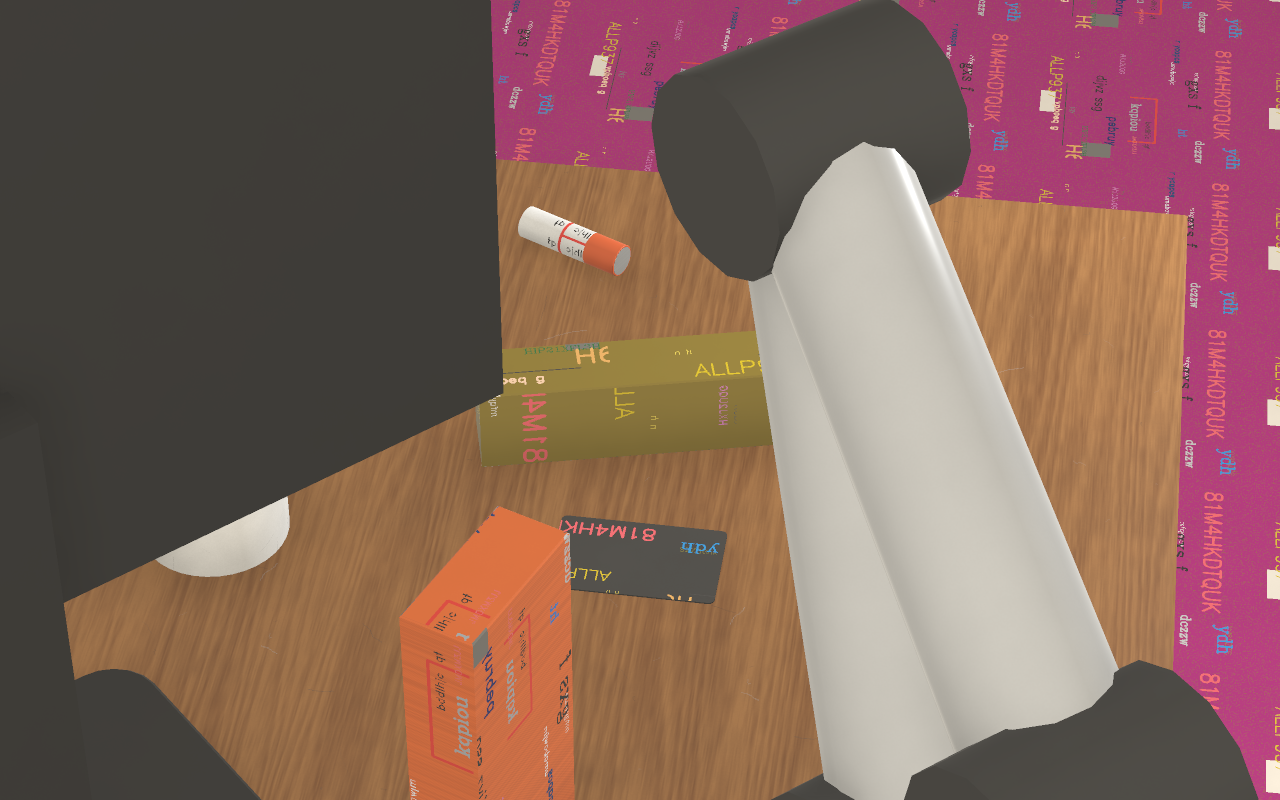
the battery at (574, 241)/the surface at (838, 734) closer to camera: The surface at (838, 734)
the surface at (460, 697)/the box at (626, 399) closer to camera: The surface at (460, 697)
the surface at (953, 213)/the surface at (342, 303) closer to camera: The surface at (342, 303)
distance camera to the card at (644, 559): 1.82 m
